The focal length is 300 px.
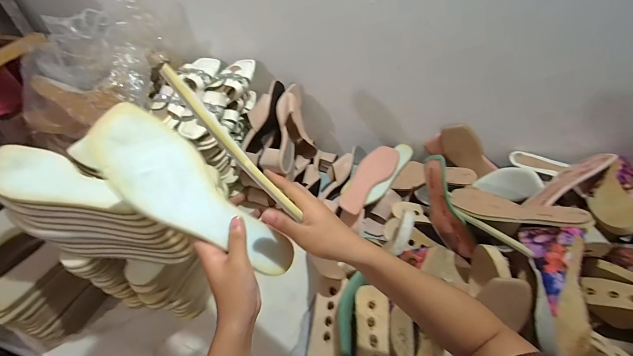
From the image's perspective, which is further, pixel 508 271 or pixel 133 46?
pixel 133 46

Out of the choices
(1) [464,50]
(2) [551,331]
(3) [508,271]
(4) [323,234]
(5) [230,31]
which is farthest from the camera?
(5) [230,31]

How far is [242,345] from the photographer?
30.6 cm

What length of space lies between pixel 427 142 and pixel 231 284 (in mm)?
645

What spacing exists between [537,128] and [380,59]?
1.307 ft

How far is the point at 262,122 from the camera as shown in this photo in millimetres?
700

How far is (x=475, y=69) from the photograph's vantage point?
1.996 ft

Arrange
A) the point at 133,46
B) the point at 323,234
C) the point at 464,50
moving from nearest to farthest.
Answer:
the point at 323,234
the point at 464,50
the point at 133,46

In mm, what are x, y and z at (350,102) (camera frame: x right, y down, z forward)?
(90, -202, 792)

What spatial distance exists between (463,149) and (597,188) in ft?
0.882

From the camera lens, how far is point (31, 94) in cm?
62.2

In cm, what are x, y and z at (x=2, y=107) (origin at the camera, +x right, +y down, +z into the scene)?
(-95.5, -21.6, 90.0)

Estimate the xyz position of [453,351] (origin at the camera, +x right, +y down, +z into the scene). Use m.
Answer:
(0.165, 0.208, 0.356)

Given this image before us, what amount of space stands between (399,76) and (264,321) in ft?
2.043

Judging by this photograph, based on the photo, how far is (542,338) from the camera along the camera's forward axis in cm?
45.3

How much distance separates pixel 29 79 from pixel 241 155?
605 mm

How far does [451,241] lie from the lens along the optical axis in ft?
2.195

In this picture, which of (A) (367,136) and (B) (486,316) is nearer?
(B) (486,316)

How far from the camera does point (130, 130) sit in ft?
0.963

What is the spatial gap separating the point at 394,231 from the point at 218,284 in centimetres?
44.8

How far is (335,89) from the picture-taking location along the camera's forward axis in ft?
2.540

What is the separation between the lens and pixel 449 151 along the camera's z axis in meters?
0.766
